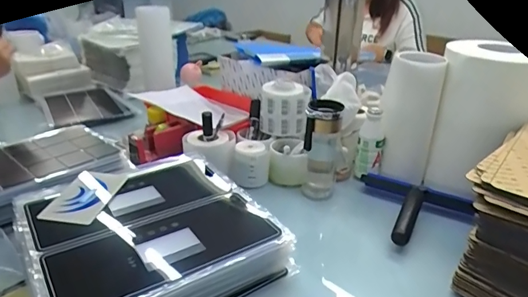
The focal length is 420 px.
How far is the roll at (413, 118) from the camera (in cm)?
81.8
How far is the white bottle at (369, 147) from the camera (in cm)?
83.6
